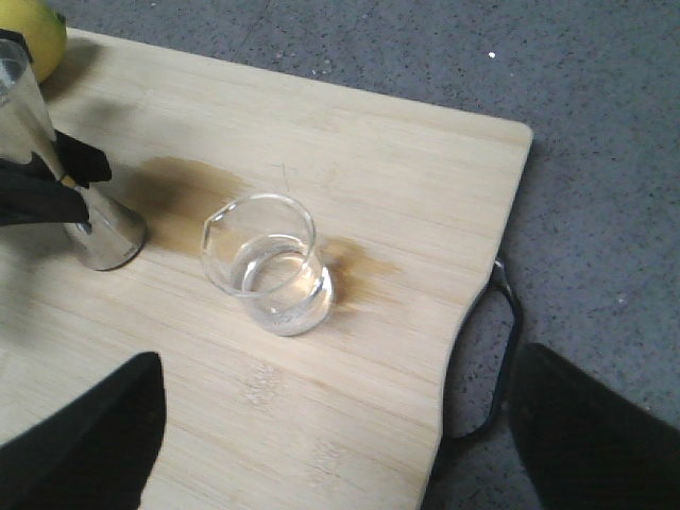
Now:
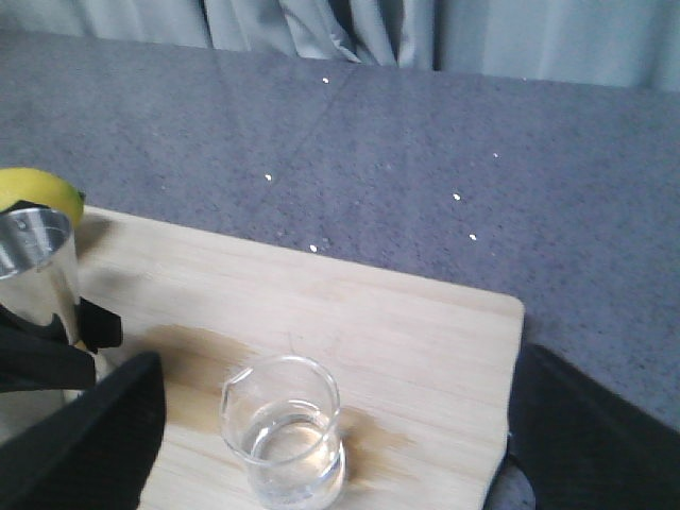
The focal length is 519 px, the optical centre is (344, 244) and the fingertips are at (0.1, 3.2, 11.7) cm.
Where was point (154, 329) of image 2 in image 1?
[150, 161]
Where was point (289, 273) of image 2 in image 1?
[285, 102]
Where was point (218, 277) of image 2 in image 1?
[212, 107]
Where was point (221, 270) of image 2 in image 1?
[215, 99]
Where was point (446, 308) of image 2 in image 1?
[449, 138]
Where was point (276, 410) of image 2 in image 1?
[263, 243]
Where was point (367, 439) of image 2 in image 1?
[355, 267]
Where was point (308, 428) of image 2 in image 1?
[297, 258]
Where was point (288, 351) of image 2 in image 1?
[282, 183]
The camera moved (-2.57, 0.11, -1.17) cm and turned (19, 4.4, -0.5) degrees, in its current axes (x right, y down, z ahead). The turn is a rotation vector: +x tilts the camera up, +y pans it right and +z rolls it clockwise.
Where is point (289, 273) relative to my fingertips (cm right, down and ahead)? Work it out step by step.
Match in image 1: (285, 102)
Lens distortion: small
With the camera's turn undone = (285, 102) rotated by (-19, -4.4, 0.5) degrees = (247, 276)
Disparity in x = 247 - 289 = -42 px
Pixels from centre = 247 - 344 = -97 px
Depth = (focal length · move right - pixels from centre · move ahead) / disparity = (519 · (-2.57) - (-97) · (-1.17)) / (-42) = (-1333.83 - 113.49) / (-42) = -1447.32 / (-42) = 34.5 cm
Right of the camera = (x - centre x) · depth / focal length = (289 - 344) · 34.5 / 519 = -3.7 cm
Down from the camera = (y - centre y) · depth / focal length = (273 - 244) · 34.5 / 519 = 1.9 cm
From the fingertips = (right, down, depth) - fingertips = (-3.7, 1.9, 34.5) - (0.1, 3.2, 11.7) = (-3.8, -1.3, 22.8) cm
Between the fingers? no
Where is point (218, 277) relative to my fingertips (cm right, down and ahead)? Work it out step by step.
Match in image 1: (212, 107)
Lens distortion: small
With the camera's turn undone = (212, 107) rotated by (-19, -4.4, 0.5) degrees = (174, 280)
Disparity in x = 174 - 218 = -44 px
Pixels from centre = 174 - 344 = -170 px
Depth = (focal length · move right - pixels from centre · move ahead) / disparity = (519 · (-2.57) - (-170) · (-1.17)) / (-44) = (-1333.83 - 198.9) / (-44) = -1532.73 / (-44) = 34.8 cm
Right of the camera = (x - centre x) · depth / focal length = (218 - 344) · 34.8 / 519 = -8.4 cm
Down from the camera = (y - centre y) · depth / focal length = (277 - 244) · 34.8 / 519 = 2.2 cm
From the fingertips = (right, down, depth) - fingertips = (-8.4, 2.2, 34.8) - (0.1, 3.2, 11.7) = (-8.5, -1.0, 23.1) cm
Between the fingers? no
